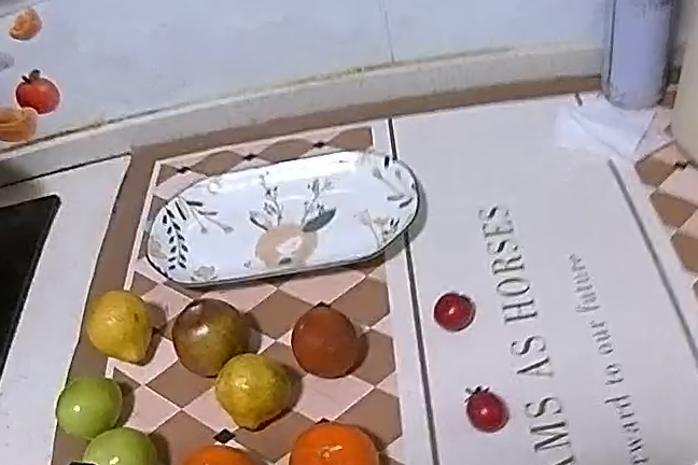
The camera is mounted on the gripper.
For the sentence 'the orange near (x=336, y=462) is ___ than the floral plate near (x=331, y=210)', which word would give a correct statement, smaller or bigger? smaller
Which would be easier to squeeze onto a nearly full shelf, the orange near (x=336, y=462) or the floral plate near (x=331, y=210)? the orange
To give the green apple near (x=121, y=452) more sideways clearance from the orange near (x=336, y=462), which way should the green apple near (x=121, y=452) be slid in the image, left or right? left
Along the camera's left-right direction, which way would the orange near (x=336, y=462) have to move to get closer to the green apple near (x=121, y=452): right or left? left
